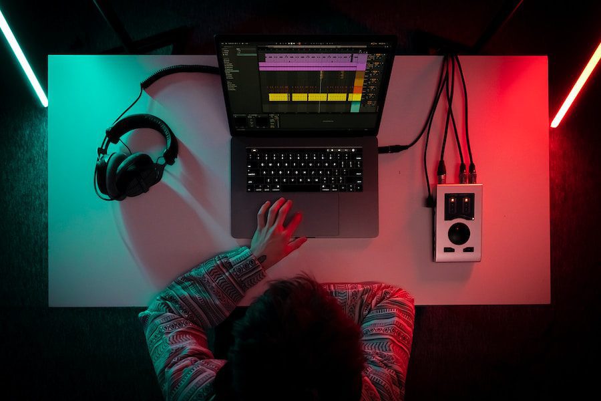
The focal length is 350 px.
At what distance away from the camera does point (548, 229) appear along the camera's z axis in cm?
96

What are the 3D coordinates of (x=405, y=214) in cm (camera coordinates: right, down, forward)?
(29, 4, 97)

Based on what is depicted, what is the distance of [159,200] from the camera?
0.96 meters

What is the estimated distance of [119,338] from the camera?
4.77ft

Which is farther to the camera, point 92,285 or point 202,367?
point 92,285

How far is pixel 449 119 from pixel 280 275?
636 mm

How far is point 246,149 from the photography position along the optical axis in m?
0.95

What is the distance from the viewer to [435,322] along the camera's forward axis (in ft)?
4.82

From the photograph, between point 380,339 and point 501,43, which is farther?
point 501,43

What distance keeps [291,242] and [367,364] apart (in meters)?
0.34

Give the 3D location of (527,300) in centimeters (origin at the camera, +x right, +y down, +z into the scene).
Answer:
(62, 27, 96)

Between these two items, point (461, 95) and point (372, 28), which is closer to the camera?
point (461, 95)

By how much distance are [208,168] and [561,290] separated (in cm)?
148

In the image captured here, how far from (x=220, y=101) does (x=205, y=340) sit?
642 millimetres

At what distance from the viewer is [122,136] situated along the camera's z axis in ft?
3.16

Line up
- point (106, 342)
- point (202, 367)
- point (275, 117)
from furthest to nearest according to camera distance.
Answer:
point (106, 342) → point (275, 117) → point (202, 367)

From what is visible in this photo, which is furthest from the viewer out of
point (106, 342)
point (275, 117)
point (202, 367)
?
point (106, 342)

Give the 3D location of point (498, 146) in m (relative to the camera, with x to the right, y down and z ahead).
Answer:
(0.55, -0.15, 0.98)

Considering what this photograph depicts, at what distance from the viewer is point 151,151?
97cm

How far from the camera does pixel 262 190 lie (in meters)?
0.95

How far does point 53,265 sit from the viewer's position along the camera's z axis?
943 millimetres

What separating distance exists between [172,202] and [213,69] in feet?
1.25

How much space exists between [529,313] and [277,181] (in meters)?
1.25
